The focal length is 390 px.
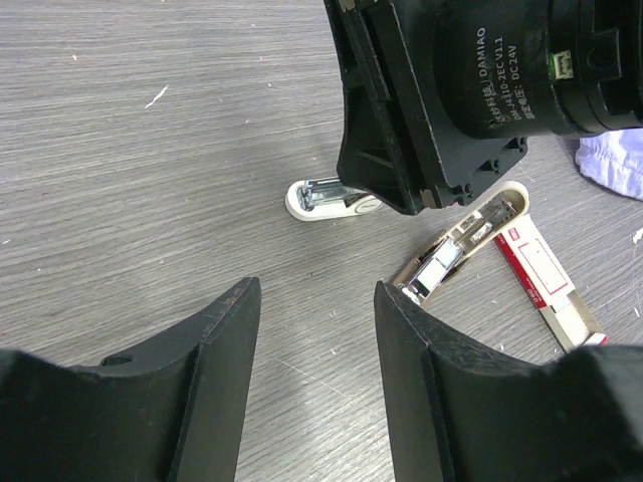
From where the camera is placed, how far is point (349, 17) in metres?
0.136

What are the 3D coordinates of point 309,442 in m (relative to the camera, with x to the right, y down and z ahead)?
(-0.006, 0.106, 0.208)

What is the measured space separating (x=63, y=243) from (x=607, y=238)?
434 millimetres

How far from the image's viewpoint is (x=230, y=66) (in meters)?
0.295

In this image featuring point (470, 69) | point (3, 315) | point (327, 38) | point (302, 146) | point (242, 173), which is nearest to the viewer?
point (470, 69)

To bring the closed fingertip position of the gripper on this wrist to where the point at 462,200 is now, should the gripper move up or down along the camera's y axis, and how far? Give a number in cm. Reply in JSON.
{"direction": "up", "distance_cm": 3.4}

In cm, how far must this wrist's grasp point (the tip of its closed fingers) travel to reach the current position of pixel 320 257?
10.7

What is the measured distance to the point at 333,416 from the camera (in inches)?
8.56

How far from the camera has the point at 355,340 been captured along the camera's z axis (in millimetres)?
240

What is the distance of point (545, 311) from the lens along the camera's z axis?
0.295m

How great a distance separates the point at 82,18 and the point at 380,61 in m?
0.243

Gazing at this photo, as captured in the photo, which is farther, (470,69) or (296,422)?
(296,422)

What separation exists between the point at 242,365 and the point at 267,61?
0.873ft

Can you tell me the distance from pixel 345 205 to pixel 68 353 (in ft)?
0.575

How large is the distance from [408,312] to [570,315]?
0.851 ft

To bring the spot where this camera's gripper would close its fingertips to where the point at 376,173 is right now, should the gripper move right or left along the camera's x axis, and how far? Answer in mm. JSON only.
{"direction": "right", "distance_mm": 30}

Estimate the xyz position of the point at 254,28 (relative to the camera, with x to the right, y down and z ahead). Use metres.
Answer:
(-0.055, -0.176, 0.320)

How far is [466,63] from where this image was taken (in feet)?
0.404

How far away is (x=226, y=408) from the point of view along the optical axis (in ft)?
0.316

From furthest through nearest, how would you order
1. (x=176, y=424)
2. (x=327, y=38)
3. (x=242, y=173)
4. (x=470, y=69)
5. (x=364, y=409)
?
(x=327, y=38) > (x=242, y=173) > (x=364, y=409) > (x=470, y=69) > (x=176, y=424)

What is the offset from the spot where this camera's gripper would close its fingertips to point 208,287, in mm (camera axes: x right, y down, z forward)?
(-62, 9, 74)

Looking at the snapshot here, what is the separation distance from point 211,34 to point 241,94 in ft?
0.197

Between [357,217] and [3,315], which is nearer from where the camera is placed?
[3,315]

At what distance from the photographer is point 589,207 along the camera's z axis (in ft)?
1.227

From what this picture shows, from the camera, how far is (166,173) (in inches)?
9.57

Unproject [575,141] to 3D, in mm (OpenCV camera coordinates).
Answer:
(269, -108, 413)

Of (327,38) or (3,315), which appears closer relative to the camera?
(3,315)
